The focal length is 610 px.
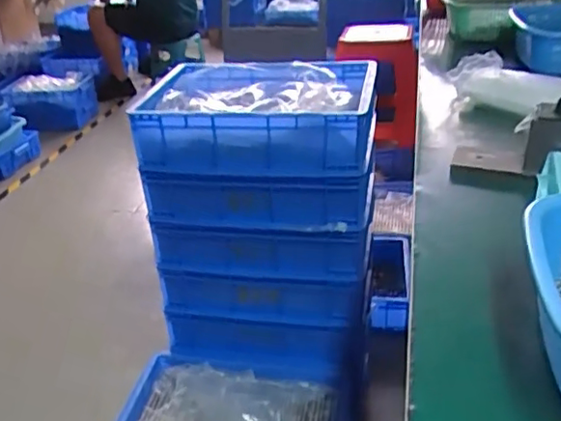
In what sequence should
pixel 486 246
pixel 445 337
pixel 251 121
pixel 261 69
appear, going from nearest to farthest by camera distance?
pixel 445 337 < pixel 486 246 < pixel 251 121 < pixel 261 69

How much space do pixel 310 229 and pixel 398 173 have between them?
121.0 centimetres

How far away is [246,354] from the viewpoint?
1210 millimetres

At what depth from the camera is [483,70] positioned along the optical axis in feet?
2.711

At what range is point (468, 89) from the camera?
2.746 feet

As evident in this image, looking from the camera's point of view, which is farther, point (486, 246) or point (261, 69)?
point (261, 69)

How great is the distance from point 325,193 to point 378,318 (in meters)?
0.600

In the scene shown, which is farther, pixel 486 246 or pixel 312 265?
pixel 312 265

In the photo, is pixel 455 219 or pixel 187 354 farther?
pixel 187 354

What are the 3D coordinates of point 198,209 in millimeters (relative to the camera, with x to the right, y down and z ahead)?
(-148, -3, 1095)

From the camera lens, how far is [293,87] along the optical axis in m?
1.100

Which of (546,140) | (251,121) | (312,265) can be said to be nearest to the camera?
(546,140)

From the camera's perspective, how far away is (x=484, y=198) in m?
0.624

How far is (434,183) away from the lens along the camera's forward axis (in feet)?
2.191

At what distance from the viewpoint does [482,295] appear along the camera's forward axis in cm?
49.5

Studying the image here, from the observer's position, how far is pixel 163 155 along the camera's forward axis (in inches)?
42.27

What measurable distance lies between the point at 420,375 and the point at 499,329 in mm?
80

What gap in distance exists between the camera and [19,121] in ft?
8.729

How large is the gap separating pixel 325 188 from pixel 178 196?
272 millimetres

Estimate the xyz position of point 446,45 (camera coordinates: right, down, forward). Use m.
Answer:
(0.316, -0.314, 1.185)

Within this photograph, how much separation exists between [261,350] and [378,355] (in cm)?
38.9

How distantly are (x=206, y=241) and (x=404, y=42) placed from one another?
1.410 m

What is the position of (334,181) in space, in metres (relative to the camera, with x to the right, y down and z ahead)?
(0.088, -0.048, 1.012)
